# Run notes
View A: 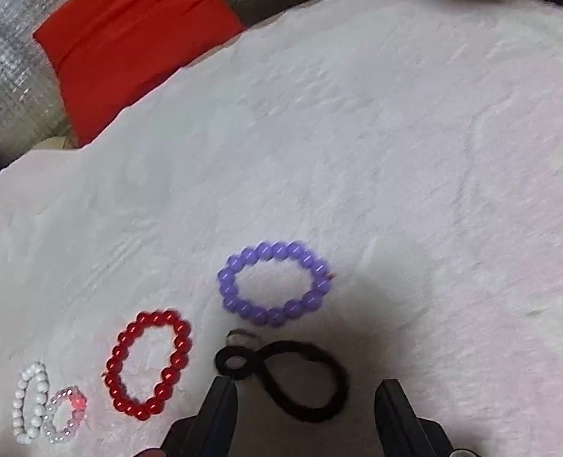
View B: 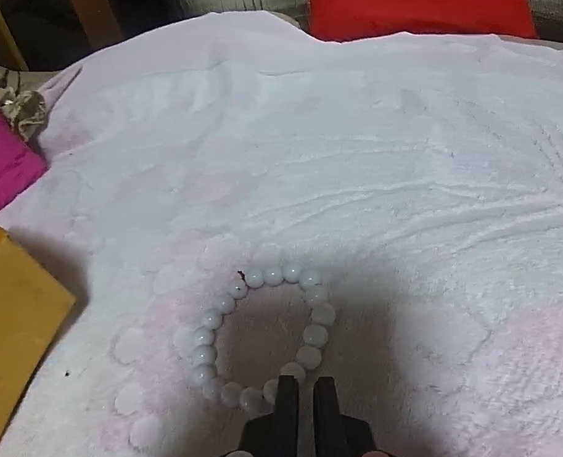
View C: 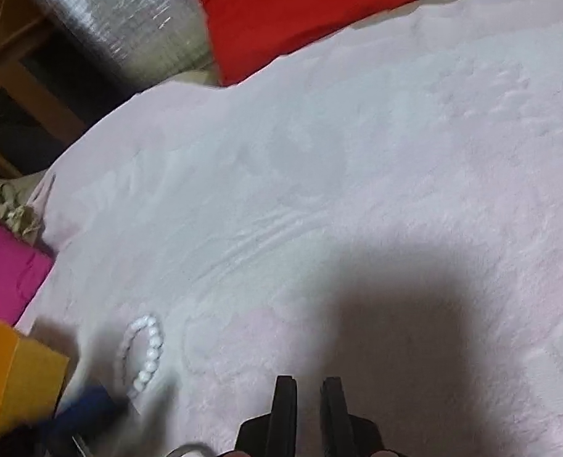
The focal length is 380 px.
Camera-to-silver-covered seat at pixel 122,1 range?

about 81.4 centimeters

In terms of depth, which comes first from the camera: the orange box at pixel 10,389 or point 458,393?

point 458,393

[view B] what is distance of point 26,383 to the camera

about 17.6 centimeters

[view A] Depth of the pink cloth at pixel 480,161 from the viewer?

about 18.0 centimeters

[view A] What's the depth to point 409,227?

about 17.6 centimeters

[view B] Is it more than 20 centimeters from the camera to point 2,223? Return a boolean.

true

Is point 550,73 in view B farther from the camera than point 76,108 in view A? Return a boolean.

false

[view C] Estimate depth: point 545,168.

about 17.5 centimeters

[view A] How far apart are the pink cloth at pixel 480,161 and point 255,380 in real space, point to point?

about 15.9 centimeters

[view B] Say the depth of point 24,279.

about 16.8 centimeters

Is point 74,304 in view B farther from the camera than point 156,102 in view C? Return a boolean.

false

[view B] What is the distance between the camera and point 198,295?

about 18.0 centimeters

